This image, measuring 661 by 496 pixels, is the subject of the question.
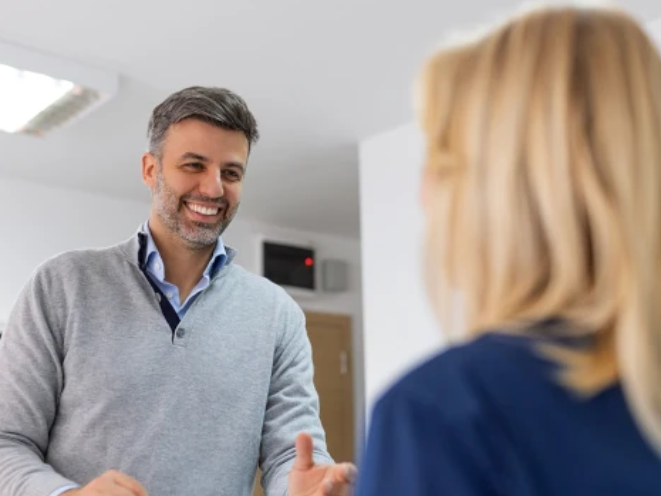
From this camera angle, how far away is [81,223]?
186 inches

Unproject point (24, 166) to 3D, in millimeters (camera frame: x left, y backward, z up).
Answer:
(1495, -4304, 396)

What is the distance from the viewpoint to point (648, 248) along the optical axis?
57cm

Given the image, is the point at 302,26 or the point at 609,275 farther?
the point at 302,26

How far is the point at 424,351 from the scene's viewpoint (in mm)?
3756

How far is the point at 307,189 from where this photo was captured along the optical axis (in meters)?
4.78

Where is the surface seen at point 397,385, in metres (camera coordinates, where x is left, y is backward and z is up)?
(-0.04, -0.53, -0.08)

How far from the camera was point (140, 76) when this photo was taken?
10.8 ft

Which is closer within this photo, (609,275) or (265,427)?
(609,275)

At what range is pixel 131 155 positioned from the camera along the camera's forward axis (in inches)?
163

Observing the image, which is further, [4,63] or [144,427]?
[4,63]

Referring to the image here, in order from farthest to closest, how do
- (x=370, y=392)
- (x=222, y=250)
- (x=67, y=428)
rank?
(x=370, y=392), (x=222, y=250), (x=67, y=428)

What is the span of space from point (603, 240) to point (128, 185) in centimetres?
426

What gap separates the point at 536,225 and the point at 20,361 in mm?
962

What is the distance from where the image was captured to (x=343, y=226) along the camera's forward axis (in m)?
5.58

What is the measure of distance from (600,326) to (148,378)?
0.98 meters

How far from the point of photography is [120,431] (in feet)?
4.46

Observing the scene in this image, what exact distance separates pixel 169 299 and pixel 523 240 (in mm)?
1005

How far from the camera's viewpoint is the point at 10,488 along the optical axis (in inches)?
44.6

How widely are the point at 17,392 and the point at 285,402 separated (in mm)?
454

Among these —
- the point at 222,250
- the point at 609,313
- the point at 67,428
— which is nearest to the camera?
the point at 609,313

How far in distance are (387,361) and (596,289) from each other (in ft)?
11.1

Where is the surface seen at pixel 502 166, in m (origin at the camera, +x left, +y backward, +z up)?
(-0.11, -0.58, 0.05)
